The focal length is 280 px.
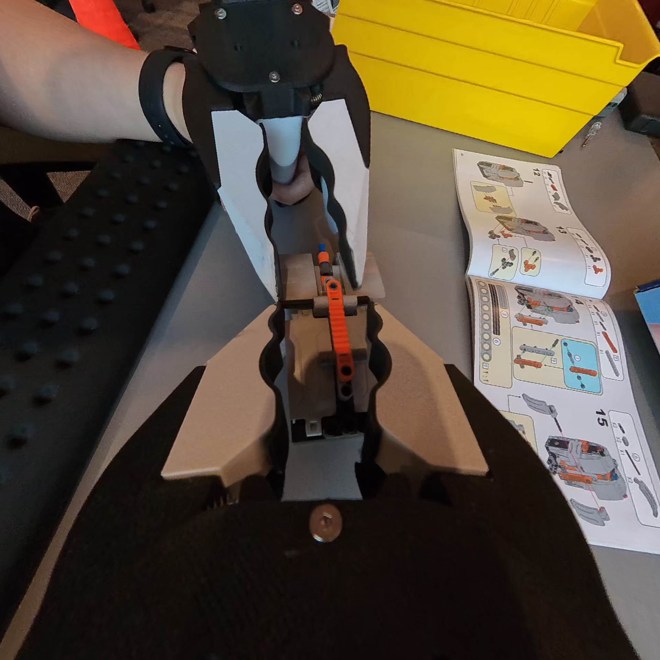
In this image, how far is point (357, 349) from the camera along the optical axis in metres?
0.144

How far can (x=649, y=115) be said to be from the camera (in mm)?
359

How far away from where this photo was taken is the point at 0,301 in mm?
175

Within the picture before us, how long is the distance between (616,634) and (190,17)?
290.5 cm

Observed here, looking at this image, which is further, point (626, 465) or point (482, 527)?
point (626, 465)

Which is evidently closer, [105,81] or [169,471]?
[169,471]

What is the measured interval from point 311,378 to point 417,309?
0.126m

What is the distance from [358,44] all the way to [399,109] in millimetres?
76

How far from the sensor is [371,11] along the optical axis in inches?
10.14

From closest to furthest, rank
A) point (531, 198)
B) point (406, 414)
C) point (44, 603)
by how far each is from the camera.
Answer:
point (44, 603) → point (406, 414) → point (531, 198)

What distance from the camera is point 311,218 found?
0.257 m

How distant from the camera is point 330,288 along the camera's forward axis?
15.6 centimetres

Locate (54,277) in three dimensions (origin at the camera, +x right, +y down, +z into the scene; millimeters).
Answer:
(-184, -35, 185)

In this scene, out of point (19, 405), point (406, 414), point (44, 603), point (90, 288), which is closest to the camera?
point (44, 603)

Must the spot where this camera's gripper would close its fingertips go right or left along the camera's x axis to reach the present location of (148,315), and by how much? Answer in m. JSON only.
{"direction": "left", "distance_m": 0.124}

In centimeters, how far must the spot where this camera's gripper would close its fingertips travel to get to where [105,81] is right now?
26.1

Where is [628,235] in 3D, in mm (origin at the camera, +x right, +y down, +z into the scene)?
(312, -99, 290)

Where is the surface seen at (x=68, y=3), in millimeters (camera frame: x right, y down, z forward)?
(-1555, -1936, 1645)

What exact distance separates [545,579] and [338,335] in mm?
107

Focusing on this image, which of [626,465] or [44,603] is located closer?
[44,603]

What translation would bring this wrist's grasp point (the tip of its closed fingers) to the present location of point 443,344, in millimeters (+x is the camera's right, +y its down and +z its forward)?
(90, 25, 63)

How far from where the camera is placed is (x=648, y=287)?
222mm

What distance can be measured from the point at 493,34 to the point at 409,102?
0.089m

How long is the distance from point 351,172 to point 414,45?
0.239m

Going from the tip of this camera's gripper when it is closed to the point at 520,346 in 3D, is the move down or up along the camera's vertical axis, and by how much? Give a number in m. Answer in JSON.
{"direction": "down", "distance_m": 0.026}

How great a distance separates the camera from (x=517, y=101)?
0.291 metres

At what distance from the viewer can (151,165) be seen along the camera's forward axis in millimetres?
236
